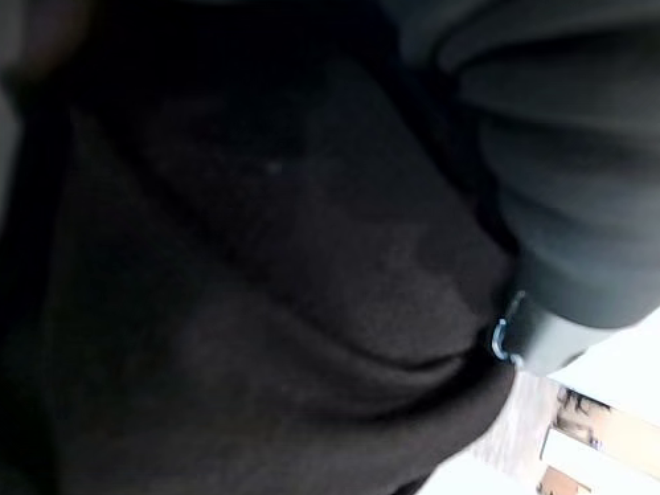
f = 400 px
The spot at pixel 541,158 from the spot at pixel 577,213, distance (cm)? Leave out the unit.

1

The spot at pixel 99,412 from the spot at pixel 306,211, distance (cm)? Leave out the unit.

6

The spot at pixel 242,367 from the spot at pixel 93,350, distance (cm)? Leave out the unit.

3

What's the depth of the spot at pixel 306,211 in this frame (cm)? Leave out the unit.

7

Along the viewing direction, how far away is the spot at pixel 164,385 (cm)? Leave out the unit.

8

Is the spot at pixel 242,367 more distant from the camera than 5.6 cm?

Yep

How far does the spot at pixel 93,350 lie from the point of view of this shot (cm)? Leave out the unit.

9

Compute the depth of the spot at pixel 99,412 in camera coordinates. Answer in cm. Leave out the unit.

8

